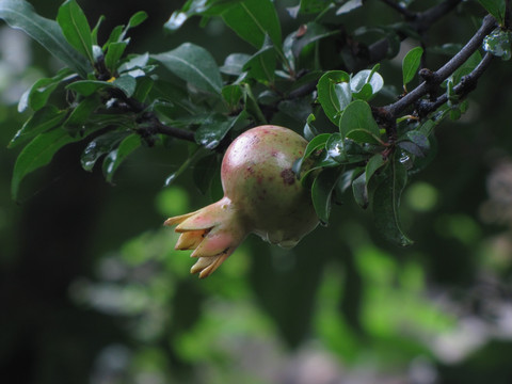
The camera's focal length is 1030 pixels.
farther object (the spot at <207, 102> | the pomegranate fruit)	the spot at <207, 102>
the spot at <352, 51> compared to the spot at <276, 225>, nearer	the spot at <276, 225>
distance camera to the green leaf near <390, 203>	47 cm
